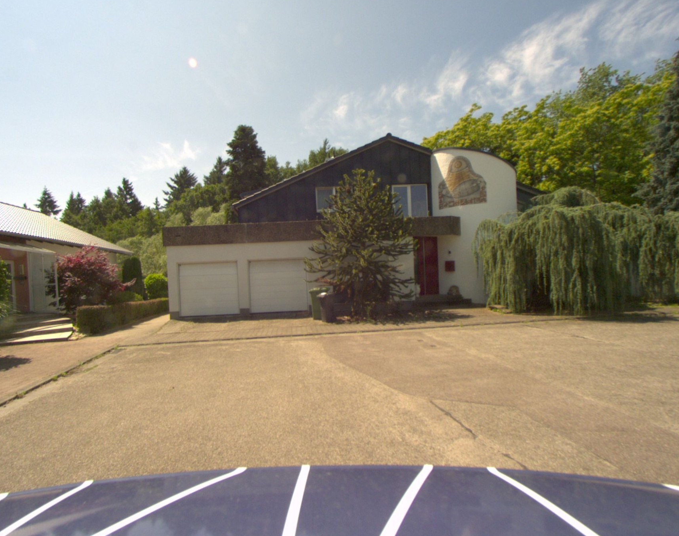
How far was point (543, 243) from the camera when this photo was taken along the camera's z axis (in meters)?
10.9

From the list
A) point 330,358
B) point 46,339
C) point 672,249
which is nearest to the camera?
point 330,358

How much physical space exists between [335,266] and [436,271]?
6.01m

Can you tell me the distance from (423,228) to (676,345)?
27.3 feet

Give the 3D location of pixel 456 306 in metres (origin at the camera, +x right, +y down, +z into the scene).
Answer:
(4.51, 1.53, 14.64)

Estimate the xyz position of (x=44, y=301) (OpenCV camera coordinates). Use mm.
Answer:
(-12777, 1436, 14450)

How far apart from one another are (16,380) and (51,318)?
7.66m

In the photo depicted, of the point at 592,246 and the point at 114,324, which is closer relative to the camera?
the point at 592,246

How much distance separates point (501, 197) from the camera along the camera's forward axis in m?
15.1

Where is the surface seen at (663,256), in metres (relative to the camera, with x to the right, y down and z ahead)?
(10.38, -0.34, 12.82)

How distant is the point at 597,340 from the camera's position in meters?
8.31

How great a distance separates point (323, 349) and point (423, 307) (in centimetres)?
717

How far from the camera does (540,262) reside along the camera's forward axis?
1086 centimetres

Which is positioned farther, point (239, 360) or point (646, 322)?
point (646, 322)

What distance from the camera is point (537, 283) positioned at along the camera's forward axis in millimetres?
11965

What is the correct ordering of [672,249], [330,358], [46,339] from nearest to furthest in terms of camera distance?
[330,358] < [46,339] < [672,249]

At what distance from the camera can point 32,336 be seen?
10.0 metres

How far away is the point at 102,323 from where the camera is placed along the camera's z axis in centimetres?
1164

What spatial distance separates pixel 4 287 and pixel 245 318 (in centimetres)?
747

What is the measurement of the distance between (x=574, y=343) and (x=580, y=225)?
3.83 metres

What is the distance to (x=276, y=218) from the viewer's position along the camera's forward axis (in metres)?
15.6

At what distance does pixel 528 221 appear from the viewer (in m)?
11.9

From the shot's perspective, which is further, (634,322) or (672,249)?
(672,249)
